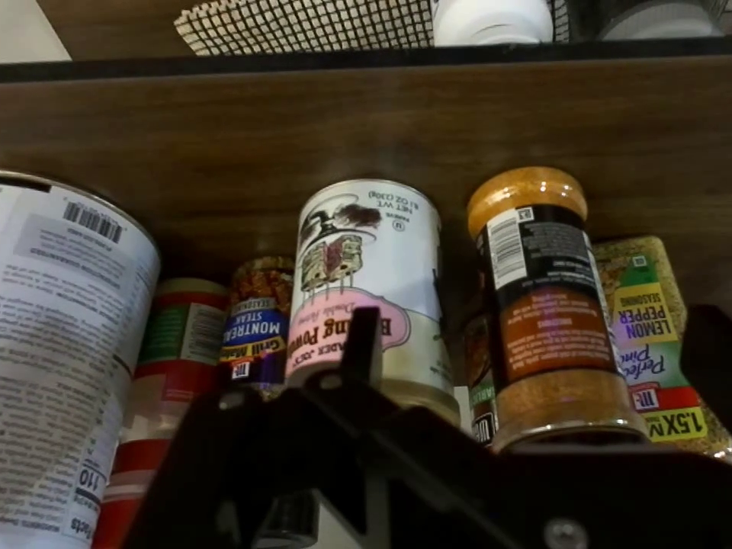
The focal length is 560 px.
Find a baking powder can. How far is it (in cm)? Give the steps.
Position in the image: (370, 275)
Opposite edges: (293, 290), (439, 303)
Apparent size = sqrt((439 - 293)^2 + (303 - 290)^2) = 147 px
Physical size ≈ 6.0 cm
Distance = focal length * physical size / apparent size = 560 * 6.0 / 147 = 22.9 cm
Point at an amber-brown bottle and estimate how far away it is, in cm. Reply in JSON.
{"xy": [550, 305], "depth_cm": 20.4}
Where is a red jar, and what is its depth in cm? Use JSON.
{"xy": [184, 344], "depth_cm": 27.0}
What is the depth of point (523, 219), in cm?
22.6
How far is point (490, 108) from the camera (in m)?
0.213
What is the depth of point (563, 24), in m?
0.389
